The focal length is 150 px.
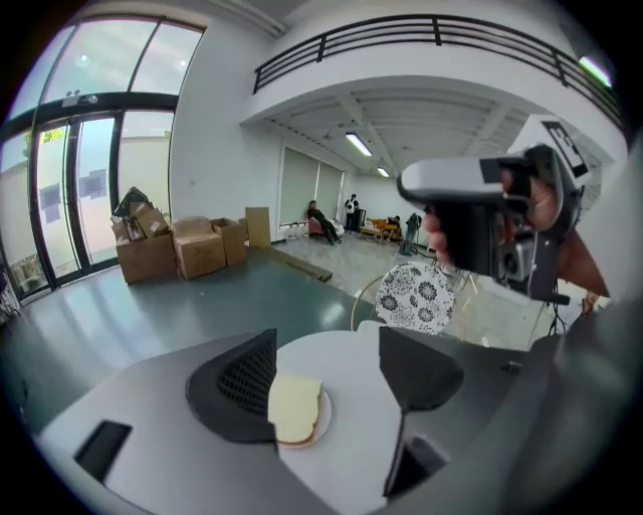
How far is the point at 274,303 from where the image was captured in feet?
4.87

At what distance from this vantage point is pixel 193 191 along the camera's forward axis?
2004mm

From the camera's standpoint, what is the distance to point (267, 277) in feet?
6.30

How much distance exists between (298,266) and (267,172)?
2.30 metres

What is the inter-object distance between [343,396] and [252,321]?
120.7 cm

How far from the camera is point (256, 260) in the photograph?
7.590ft

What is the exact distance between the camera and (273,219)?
3.72 meters

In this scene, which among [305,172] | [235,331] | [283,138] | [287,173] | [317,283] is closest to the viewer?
[235,331]

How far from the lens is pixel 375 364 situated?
33.5 cm

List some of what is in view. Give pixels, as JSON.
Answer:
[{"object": "plate", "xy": [324, 417]}]

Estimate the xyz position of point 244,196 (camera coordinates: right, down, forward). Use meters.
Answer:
(-1.682, -1.266, 2.859)

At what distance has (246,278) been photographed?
181.2 cm

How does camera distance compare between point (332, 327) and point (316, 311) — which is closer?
point (332, 327)

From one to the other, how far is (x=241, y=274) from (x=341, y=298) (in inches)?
52.31

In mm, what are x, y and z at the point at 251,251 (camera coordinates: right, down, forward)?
(-1309, -86, 2570)

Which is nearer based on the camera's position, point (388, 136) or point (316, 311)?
point (316, 311)

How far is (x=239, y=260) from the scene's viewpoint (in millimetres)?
2158

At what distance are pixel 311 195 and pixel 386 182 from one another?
3470mm
